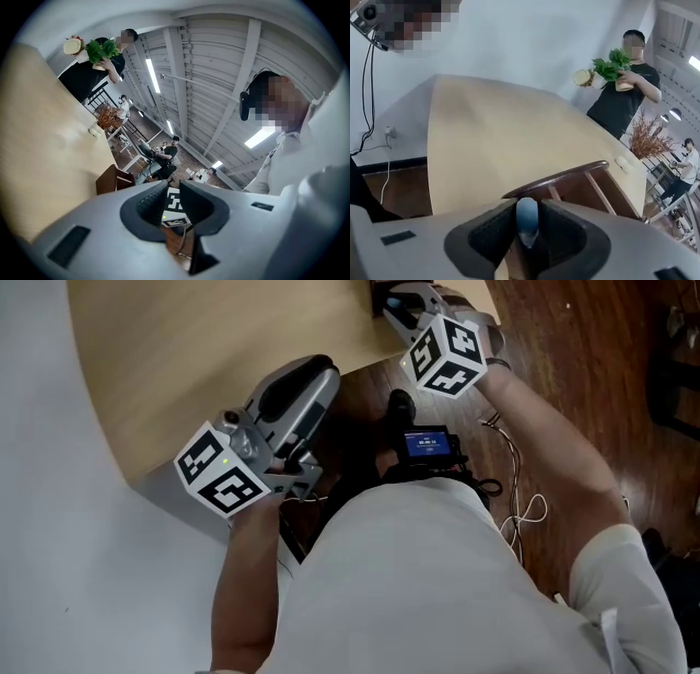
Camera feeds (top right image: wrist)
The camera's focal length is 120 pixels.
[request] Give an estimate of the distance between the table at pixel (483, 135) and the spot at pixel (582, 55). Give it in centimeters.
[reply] 124.1 centimeters
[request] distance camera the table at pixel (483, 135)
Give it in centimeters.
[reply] 29.9 centimeters from the camera.
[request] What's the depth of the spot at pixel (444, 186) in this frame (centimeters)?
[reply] That's 16.8 centimeters.
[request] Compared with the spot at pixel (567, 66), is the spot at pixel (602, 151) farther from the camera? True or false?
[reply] False.
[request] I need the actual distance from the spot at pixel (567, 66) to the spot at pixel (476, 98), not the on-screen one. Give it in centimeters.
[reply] Best guess: 94.7 centimeters.
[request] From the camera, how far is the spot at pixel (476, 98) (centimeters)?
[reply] Approximately 44.8 centimeters.
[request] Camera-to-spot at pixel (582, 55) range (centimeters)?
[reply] Roughly 95.0 centimeters.
